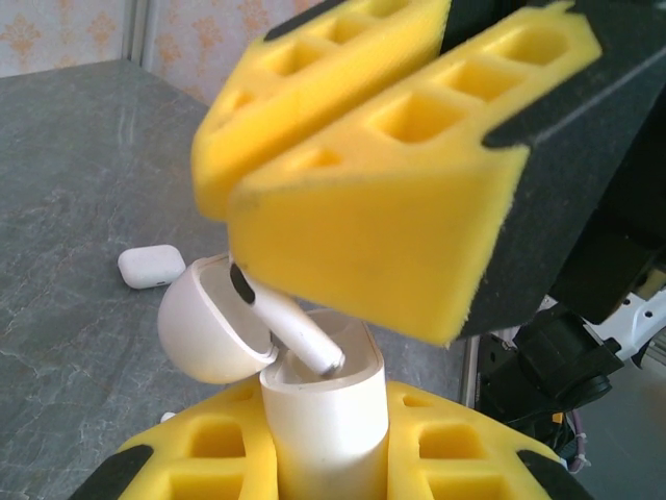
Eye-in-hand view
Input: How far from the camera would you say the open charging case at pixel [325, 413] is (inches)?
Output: Depth: 2 in.
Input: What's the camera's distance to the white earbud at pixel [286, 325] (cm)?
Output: About 7 cm from the camera.
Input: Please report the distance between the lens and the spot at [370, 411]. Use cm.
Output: It's roughly 6 cm from the lens.
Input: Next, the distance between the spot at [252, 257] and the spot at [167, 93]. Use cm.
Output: Around 73 cm, point to point.
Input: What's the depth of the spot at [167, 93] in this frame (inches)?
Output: About 27 in from the camera.
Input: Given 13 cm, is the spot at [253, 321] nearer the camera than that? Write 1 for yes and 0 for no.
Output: 1
